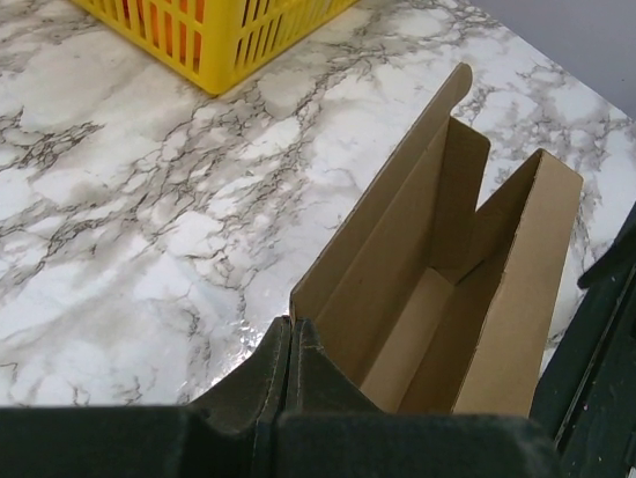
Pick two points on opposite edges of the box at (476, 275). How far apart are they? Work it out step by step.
Actual span ≈ 9.8 cm
Endpoints: (364, 193), (548, 328)
Apparent span = √((548 − 364)² + (328 − 193)²) = 228 px
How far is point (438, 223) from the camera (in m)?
0.324
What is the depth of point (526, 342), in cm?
18.4
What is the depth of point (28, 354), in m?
0.255
